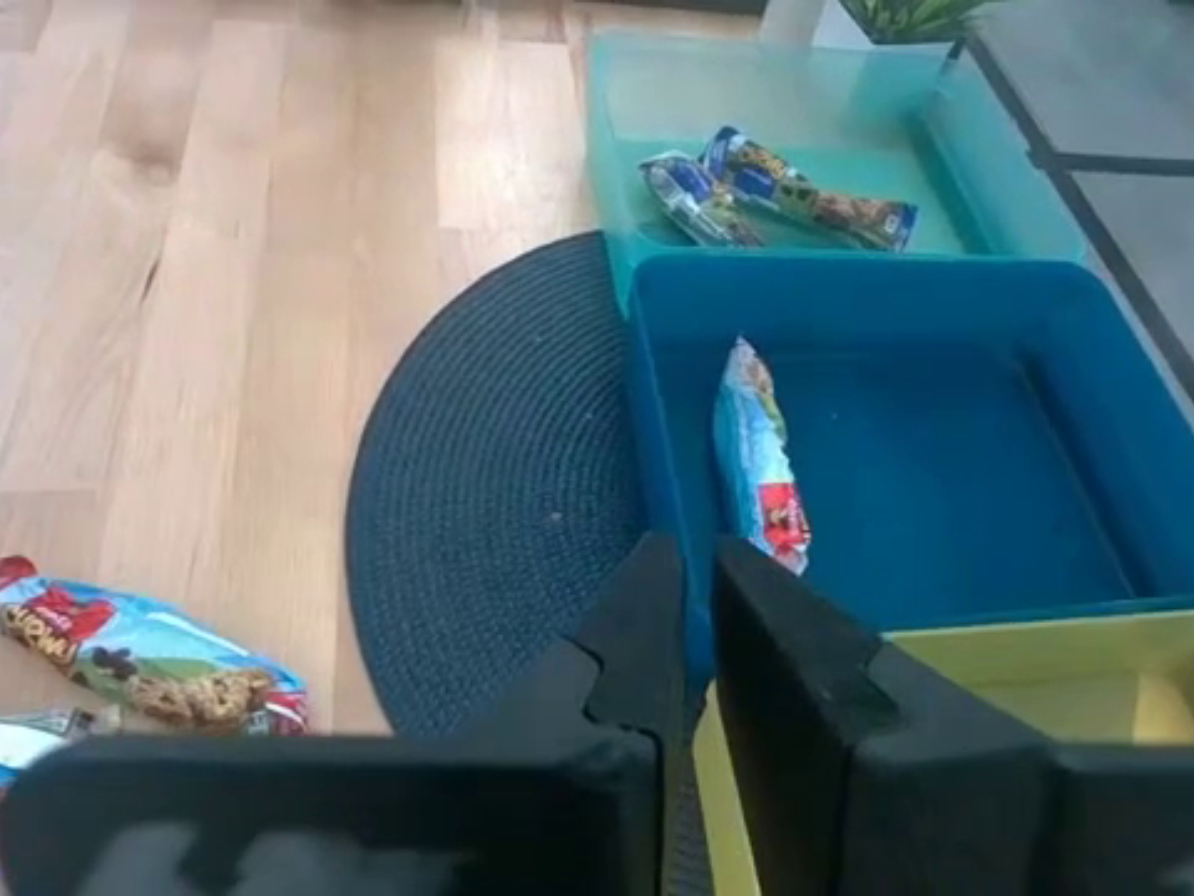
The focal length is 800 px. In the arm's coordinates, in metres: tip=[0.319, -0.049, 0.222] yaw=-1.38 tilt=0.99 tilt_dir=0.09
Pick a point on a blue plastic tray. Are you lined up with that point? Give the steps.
Blue plastic tray: pixel (1016, 494)
Spot straight below the gripper: (541, 858)
Offset right in the picture ≈ 0.246 m
Offset up in the picture ≈ 0.184 m
Picture right, in the arm's axes = (cos(yaw), sin(yaw)) = (cos(-1.38), sin(-1.38)) = (0.190, -0.982)
Picture up, in the arm's axes = (-sin(yaw), cos(yaw)) = (0.982, 0.190)
Move = offset right × picture right + offset up × picture up = 0.246 × (0.190, -0.982) + 0.184 × (0.982, 0.190) = (0.227, -0.207) m
Target = tip + move = (0.319, -0.049) + (0.227, -0.207) = (0.546, -0.256) m
Length of the move = √(0.227² + (-0.207)²) = 0.307 m
Lined up (within 0.02 m)? 0.307 ≥ 0.02, so no
